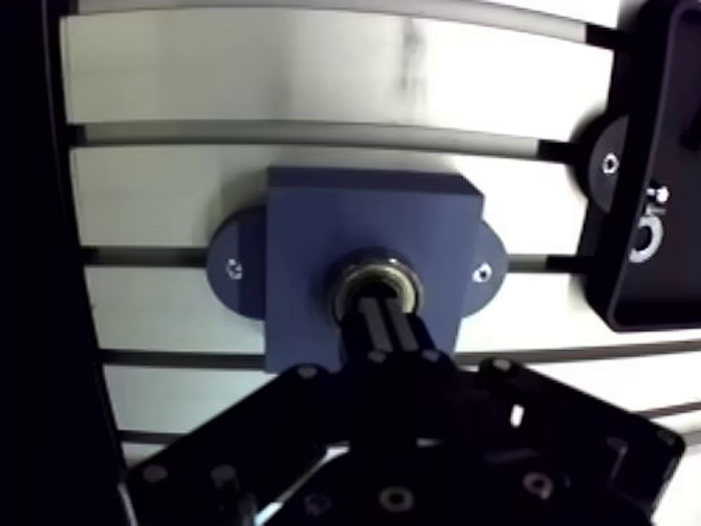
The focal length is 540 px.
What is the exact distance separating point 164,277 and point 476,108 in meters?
0.14

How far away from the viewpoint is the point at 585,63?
0.19 metres

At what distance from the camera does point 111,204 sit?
0.622 ft

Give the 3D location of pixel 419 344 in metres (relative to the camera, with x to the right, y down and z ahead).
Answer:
(0.020, 0.023, 0.150)

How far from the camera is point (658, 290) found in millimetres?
240

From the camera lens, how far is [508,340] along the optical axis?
0.24m

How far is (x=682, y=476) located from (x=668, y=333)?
14.1 cm

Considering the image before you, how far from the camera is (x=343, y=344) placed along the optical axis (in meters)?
0.16

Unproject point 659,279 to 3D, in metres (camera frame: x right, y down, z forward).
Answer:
(0.156, 0.008, 0.237)

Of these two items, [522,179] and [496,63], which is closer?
[496,63]

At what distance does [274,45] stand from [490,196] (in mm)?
102

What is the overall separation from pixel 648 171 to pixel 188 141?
0.18 metres

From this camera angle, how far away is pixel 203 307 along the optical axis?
214mm

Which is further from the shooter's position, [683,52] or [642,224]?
[642,224]

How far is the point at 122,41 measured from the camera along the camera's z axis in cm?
16.4

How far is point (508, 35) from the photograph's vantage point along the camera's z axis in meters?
0.18

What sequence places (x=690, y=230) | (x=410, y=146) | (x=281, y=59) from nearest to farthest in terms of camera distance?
(x=281, y=59) → (x=410, y=146) → (x=690, y=230)

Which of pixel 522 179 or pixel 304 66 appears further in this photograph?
pixel 522 179

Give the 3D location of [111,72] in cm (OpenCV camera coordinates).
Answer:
(-8.3, -6.9, 16.8)

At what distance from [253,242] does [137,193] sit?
0.05 meters

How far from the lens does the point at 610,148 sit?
0.20 metres

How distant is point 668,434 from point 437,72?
141mm

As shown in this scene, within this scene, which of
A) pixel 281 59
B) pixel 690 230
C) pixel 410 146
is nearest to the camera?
pixel 281 59
